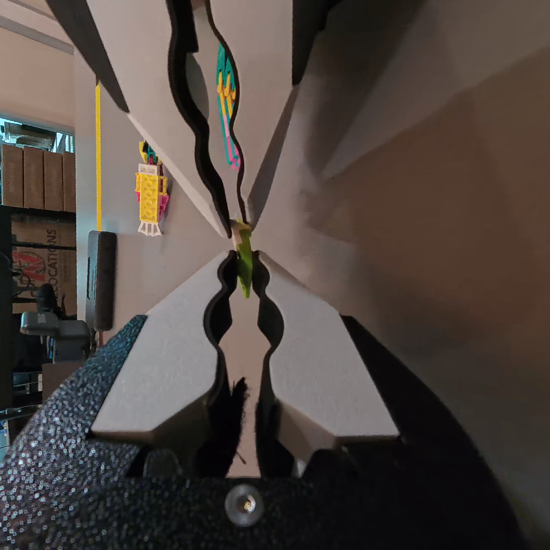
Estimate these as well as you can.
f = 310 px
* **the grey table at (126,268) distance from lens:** 0.357 metres.
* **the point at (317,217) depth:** 0.158 metres.
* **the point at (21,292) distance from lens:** 2.809 metres.
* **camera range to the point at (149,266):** 0.308 metres.
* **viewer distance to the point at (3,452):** 2.655 metres.
